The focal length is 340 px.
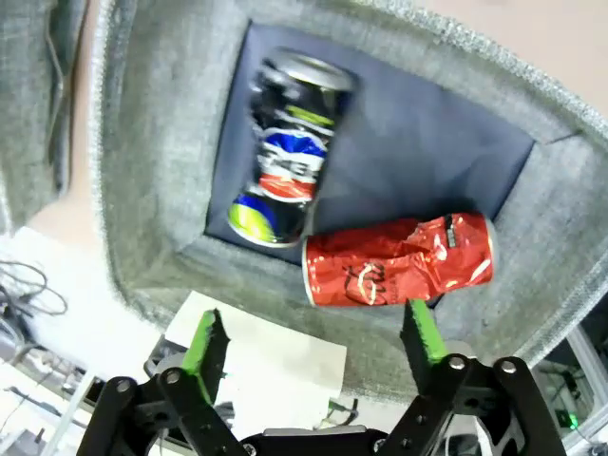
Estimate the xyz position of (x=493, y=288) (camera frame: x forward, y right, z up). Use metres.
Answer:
(0.239, 0.147, -0.042)

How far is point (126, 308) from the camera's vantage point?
21.4cm

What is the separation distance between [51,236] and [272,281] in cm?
25.1

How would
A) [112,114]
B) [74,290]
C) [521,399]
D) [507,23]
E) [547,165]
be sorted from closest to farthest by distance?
[521,399] < [112,114] < [507,23] < [547,165] < [74,290]

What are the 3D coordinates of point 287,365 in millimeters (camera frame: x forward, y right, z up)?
(225, -11, -89)

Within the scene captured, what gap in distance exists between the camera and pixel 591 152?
0.524ft

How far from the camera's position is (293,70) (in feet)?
0.617

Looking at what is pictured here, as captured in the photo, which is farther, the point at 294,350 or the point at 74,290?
the point at 74,290

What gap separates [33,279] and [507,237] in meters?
0.783

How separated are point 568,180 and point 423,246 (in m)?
0.114

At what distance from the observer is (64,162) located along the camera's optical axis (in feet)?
0.806

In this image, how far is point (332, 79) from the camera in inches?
7.56

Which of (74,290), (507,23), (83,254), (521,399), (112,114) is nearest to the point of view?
(521,399)

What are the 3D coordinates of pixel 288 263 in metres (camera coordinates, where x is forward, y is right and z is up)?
(0.273, -0.012, -0.023)

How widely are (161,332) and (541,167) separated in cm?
28.3

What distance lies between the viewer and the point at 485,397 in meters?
0.088

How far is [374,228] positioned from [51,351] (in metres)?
0.869

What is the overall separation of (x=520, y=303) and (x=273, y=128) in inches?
8.17

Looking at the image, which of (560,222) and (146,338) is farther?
(146,338)

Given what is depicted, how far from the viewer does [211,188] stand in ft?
0.813

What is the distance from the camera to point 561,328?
0.164 m

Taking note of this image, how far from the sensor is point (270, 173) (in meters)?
0.210
